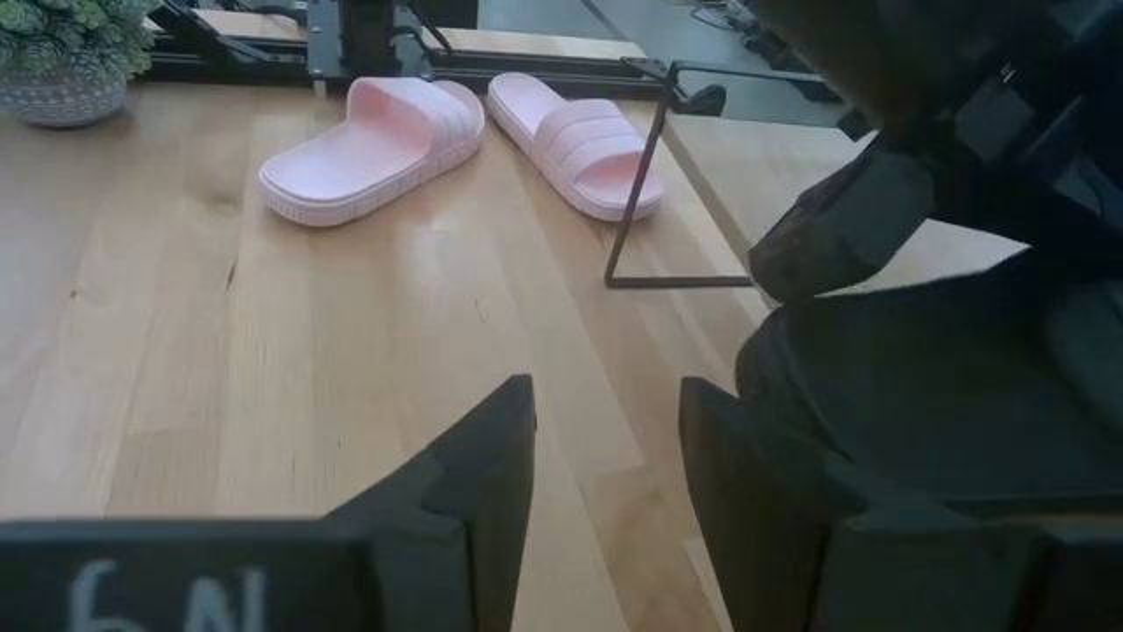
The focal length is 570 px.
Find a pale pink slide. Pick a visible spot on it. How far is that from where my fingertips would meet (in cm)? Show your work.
Where the fingertips would meet: at (614, 411), depth ≈ 10.9 cm
Pale pink slide: at (579, 139), depth ≈ 51.6 cm
Forward = object depth − fingertip depth = 51.6 − 10.9 = 40.7 cm
Right of the fingertips ≈ 0.8 cm
Down from the fingertips ≈ -17.6 cm
Distance = √(forward² + right² + down²) = √(40.7² + 0.8² + (-17.6)²) = 44.3 cm
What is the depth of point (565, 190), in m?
0.522
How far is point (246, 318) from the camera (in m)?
0.370
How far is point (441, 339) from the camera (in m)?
0.388
